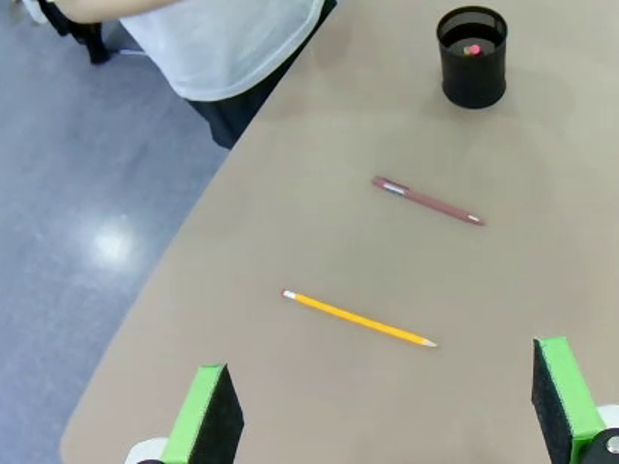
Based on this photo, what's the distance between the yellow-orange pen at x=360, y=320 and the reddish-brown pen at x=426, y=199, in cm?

Somewhere around 15.8 centimeters.

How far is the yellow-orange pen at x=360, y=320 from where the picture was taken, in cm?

Roughly 58.1 centimeters from the viewpoint.

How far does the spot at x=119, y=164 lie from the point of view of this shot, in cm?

Roughly 209.6 centimeters from the viewpoint.

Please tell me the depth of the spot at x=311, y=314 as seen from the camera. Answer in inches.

23.8 inches or so.

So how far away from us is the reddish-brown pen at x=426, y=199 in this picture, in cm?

Roughly 61.6 centimeters.

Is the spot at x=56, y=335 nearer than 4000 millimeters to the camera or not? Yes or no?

Yes

